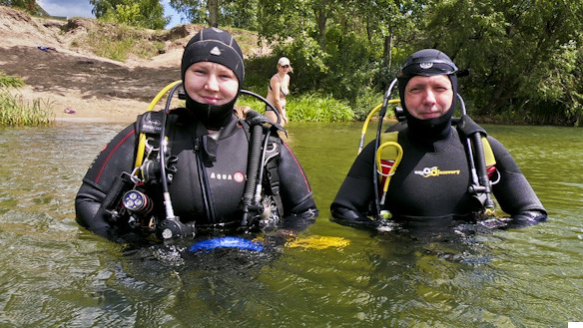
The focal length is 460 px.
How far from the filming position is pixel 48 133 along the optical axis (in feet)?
31.5

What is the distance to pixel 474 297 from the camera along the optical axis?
2.25m

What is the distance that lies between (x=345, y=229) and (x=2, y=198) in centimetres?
323

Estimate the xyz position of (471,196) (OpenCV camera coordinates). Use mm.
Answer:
(1202, 219, 3023)

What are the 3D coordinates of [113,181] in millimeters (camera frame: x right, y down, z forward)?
(-1042, 103, 2735)

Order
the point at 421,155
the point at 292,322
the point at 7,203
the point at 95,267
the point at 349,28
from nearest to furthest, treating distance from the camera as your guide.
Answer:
1. the point at 292,322
2. the point at 95,267
3. the point at 421,155
4. the point at 7,203
5. the point at 349,28

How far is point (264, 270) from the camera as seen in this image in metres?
2.55

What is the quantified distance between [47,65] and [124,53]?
614 centimetres

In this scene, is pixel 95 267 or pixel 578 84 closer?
pixel 95 267

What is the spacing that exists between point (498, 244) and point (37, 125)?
11.0m

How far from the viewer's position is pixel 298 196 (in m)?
3.02

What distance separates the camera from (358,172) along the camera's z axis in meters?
3.25

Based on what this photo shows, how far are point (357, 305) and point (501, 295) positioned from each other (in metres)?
0.74

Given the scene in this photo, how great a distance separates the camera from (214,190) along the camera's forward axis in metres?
2.80

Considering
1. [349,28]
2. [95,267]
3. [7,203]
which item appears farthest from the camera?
[349,28]

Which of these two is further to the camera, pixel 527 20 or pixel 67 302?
pixel 527 20

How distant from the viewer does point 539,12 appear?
18.2 meters

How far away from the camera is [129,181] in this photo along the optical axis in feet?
8.48

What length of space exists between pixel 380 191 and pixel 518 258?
95cm

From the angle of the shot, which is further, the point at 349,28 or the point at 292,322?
the point at 349,28

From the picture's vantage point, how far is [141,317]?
6.66 ft

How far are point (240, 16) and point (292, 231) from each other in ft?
68.7

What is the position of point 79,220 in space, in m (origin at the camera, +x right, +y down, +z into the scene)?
(-1.24, 0.33, 2.75)
